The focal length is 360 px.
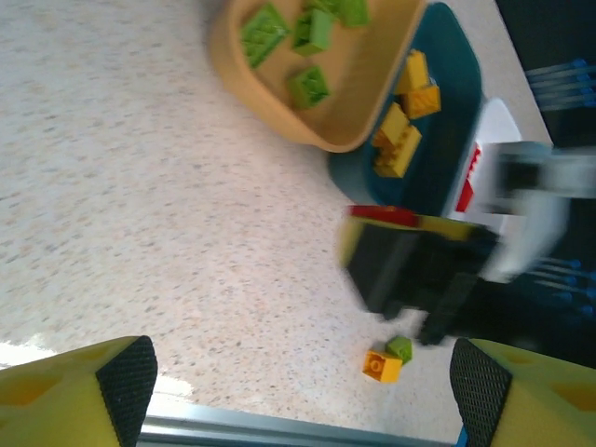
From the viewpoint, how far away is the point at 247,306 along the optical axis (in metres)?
0.357

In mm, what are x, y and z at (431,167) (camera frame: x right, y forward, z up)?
(175, 474, 73)

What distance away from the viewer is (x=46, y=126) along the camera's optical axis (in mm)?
239

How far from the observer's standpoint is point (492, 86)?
0.622m

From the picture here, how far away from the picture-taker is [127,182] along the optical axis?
0.274m

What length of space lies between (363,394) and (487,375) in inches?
18.44

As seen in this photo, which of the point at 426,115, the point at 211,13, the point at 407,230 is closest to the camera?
the point at 407,230

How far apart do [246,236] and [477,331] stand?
215 millimetres

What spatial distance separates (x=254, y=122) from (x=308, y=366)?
0.279 metres

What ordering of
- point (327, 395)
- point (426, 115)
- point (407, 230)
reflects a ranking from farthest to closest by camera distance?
point (426, 115)
point (327, 395)
point (407, 230)

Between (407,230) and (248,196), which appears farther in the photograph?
(248,196)

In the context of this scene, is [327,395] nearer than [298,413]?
No

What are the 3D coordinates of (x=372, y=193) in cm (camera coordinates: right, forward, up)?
(7.3, 35.9, 2.9)

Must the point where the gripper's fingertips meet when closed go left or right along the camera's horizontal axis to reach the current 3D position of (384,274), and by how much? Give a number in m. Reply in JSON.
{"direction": "right", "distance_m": 0.049}

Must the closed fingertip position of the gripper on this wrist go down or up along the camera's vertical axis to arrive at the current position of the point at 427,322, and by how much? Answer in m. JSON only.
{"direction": "down", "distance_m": 0.022}

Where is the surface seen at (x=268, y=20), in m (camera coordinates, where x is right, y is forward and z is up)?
(-0.026, 0.315, 0.178)

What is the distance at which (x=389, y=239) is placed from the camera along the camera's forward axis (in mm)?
207

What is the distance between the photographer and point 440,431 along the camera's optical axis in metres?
0.658

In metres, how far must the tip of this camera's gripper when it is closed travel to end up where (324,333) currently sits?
0.353

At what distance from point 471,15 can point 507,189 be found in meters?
0.491

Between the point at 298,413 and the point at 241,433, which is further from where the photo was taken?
the point at 298,413

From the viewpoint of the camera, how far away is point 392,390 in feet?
1.768

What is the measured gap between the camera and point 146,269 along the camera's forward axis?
291 mm

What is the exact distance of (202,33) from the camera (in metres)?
0.297

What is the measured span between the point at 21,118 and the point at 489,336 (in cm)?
31.2

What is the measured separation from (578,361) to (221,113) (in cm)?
29.6

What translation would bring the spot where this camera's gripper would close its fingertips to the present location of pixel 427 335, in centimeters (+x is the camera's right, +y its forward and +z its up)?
(7.3, 11.4, -3.0)
